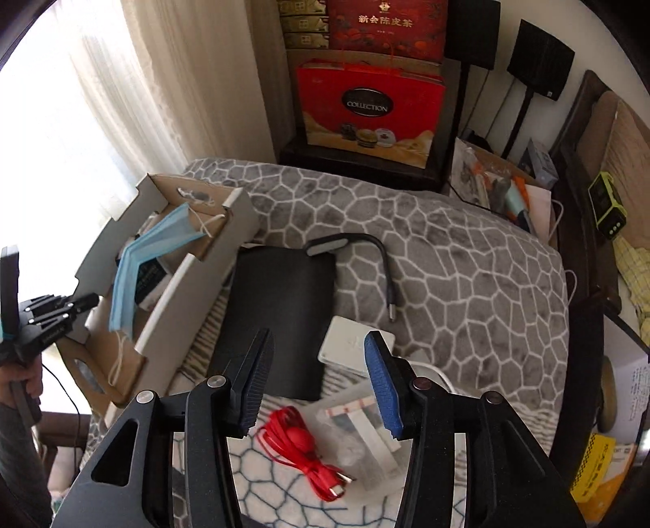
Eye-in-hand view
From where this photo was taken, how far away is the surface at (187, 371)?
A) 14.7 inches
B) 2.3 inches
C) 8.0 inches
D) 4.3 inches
C)
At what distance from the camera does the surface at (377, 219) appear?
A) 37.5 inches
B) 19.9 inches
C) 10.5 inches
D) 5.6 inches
C)
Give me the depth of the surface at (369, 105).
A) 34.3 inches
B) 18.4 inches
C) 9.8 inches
B)
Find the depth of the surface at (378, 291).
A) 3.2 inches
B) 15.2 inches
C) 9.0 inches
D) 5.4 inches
C)
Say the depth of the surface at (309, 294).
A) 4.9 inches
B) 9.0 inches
B)
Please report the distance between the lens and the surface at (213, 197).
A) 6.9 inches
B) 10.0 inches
B)
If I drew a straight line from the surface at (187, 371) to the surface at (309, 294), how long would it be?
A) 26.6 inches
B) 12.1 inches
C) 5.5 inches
C)
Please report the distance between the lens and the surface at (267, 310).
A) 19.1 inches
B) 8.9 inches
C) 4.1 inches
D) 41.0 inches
B)
